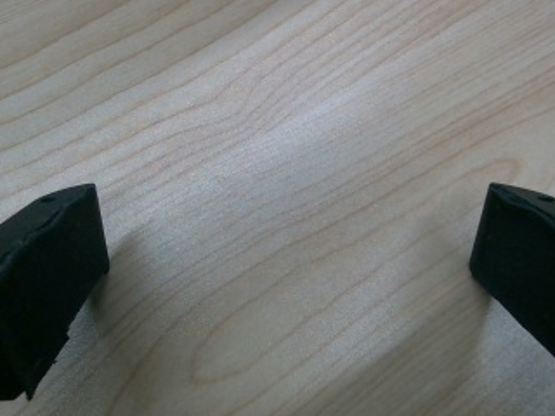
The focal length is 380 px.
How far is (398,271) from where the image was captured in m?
0.099

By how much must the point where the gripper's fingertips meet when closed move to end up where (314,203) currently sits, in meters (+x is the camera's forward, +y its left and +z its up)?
(-0.006, -0.005, 0.003)

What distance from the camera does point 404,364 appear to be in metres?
0.090

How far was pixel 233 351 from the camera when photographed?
0.296 feet

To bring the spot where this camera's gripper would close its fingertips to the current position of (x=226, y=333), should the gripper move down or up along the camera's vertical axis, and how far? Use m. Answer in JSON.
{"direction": "down", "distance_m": 0.029}

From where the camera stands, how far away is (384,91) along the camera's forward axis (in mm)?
121

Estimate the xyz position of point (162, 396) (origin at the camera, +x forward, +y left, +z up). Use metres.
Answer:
(0.086, 0.027, -0.044)

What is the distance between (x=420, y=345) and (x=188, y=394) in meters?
0.057

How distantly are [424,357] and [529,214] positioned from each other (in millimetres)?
41

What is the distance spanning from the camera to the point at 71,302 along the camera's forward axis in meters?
0.072

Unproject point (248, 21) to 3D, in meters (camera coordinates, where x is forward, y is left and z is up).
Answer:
(0.129, 0.010, 0.064)

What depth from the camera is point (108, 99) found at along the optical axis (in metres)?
0.115

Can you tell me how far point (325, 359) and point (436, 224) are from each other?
0.155 ft

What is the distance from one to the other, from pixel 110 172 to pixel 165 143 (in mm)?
18

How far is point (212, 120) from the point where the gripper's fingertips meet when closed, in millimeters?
38

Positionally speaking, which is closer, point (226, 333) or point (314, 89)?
point (226, 333)

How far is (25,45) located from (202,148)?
73 mm

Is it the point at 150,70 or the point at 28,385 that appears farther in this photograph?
the point at 150,70

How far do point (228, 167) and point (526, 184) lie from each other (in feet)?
0.283

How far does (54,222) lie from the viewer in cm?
6.7

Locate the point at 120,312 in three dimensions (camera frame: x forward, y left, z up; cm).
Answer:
(9.2, 3.9, -2.6)

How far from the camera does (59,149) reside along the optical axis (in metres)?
0.108

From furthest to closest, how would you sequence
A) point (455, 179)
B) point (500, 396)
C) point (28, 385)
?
point (455, 179) > point (500, 396) > point (28, 385)

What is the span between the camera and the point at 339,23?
13.1cm

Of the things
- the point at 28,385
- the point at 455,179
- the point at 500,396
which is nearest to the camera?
the point at 28,385

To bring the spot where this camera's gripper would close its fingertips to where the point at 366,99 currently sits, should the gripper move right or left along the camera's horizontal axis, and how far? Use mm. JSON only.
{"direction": "right", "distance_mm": 23}

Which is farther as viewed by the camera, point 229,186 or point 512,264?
point 229,186
